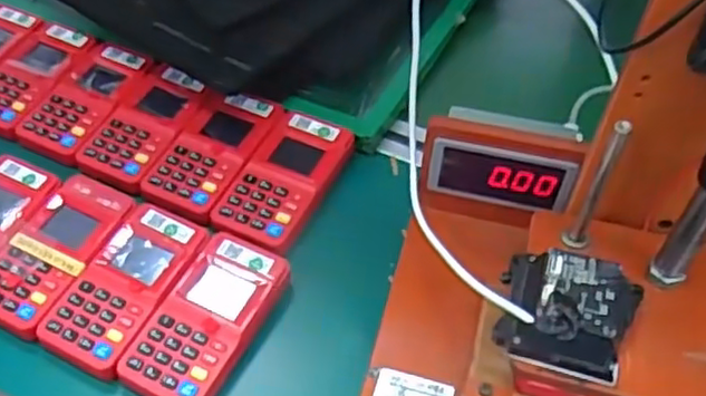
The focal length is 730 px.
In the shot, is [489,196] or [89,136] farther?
[89,136]

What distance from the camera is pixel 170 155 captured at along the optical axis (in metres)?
0.550

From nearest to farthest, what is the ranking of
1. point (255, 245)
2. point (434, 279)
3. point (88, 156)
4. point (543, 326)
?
point (543, 326) < point (434, 279) < point (255, 245) < point (88, 156)

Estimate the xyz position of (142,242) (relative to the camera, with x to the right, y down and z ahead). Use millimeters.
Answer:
(-144, 30, 490)

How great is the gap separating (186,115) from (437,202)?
0.219 m

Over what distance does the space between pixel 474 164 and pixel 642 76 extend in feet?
0.347

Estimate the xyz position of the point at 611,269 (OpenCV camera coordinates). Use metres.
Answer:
(0.122, 0.034, 0.355)

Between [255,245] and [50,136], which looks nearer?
[255,245]

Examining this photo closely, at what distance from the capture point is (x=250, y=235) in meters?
0.504

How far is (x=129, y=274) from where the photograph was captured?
474mm

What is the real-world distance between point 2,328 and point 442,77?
1.608 feet

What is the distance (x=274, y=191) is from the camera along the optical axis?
0.529 m

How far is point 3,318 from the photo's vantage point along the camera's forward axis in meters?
0.454

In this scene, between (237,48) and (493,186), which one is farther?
(237,48)

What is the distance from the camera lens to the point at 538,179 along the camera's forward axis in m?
0.421

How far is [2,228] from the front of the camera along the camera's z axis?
493 mm

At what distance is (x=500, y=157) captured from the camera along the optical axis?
1.380 ft

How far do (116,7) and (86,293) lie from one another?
254 mm

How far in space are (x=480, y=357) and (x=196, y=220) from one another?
0.768 feet

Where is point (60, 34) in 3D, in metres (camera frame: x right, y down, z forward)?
(-0.257, -0.144, 0.636)

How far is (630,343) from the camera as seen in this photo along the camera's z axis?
0.361 metres

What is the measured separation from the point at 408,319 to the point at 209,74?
10.06 inches

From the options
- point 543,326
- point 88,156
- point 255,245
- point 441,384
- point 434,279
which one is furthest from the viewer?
point 88,156
